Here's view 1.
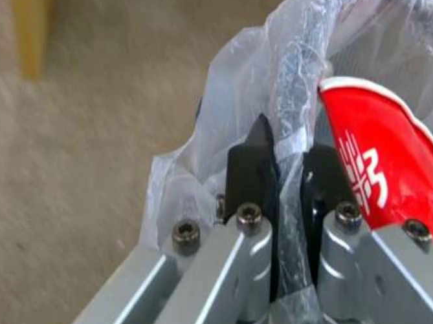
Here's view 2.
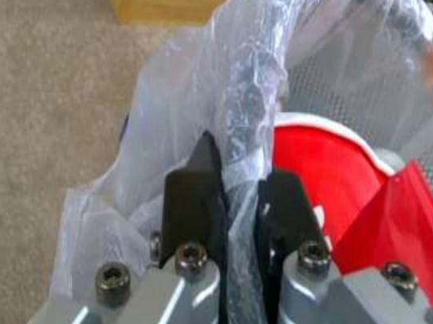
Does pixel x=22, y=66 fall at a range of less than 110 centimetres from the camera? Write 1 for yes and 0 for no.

1

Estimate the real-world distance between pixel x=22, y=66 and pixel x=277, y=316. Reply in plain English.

My estimate is 51.9 centimetres.

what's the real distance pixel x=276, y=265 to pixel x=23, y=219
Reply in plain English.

It comes to 42.1 centimetres.

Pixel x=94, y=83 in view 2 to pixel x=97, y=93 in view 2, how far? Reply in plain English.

Looks like 1.3 centimetres.

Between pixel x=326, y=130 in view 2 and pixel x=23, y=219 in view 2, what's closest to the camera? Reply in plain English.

Pixel x=326, y=130 in view 2 is closer to the camera.

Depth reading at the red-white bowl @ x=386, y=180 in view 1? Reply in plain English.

About 13.1 centimetres from the camera.

